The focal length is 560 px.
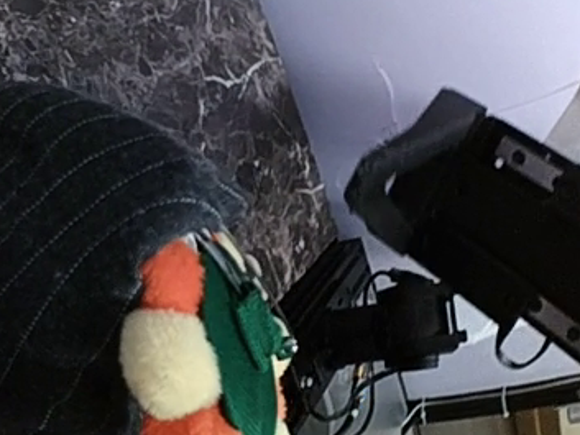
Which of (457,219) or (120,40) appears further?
(120,40)

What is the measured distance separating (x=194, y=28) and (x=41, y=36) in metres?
0.206

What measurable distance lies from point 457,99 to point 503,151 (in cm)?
2.8

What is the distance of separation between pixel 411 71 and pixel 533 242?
53.7cm

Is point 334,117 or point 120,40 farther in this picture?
point 334,117

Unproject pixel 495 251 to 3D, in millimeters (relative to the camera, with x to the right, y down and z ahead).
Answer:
(79, 14, 208)

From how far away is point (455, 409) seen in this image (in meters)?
0.810

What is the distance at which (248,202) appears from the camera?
1.740 feet

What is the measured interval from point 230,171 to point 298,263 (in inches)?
5.54

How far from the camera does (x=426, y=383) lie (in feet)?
2.717

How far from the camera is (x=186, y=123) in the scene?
1.518 feet

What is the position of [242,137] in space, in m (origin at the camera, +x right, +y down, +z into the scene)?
(-0.046, -0.079, 0.546)

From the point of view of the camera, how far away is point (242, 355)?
0.304 ft

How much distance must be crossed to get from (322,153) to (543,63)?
31.8 centimetres

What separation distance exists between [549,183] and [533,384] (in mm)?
672

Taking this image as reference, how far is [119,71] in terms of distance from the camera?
15.52 inches

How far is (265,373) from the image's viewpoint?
9.9cm

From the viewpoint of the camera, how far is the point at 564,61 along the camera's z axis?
624 millimetres

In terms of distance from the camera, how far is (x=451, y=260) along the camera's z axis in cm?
21.6

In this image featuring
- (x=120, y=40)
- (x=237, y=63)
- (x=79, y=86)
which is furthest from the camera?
(x=237, y=63)

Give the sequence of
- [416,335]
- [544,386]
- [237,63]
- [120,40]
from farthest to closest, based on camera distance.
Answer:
[544,386] > [237,63] > [416,335] > [120,40]

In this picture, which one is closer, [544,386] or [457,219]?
[457,219]

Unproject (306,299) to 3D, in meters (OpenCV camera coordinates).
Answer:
(0.018, 0.089, 0.611)
